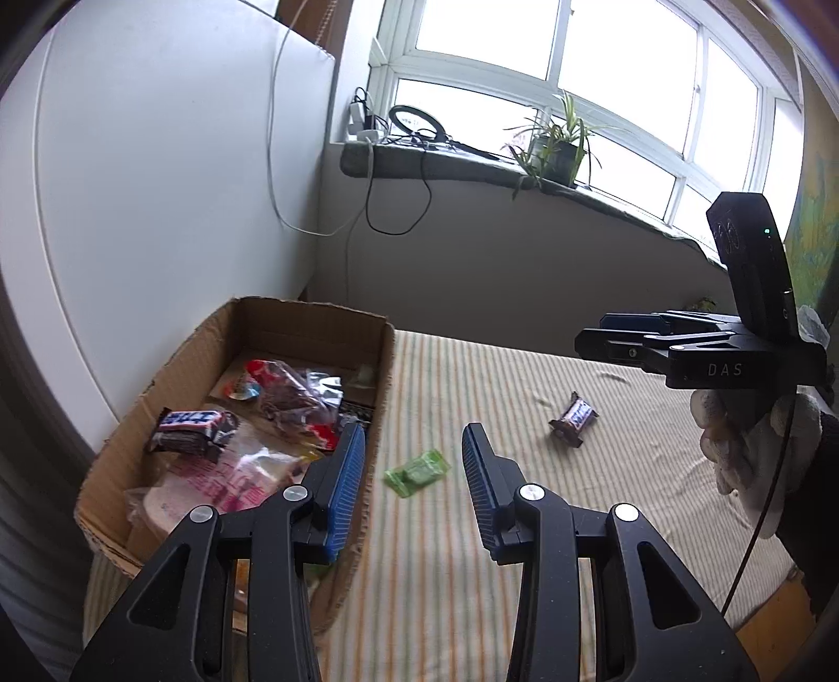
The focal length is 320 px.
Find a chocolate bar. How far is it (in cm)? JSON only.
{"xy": [192, 428], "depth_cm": 16.2}
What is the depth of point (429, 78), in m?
1.001
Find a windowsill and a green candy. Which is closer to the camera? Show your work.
Windowsill: pixel (472, 168), depth ≈ 60.2 cm
Green candy: pixel (417, 472), depth ≈ 23.6 cm
Comparison: 23.6 < 60.2
Closer: green candy
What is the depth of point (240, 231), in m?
0.352
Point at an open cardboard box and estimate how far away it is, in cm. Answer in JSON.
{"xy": [386, 368], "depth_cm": 25.4}
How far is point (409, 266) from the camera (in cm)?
73.2
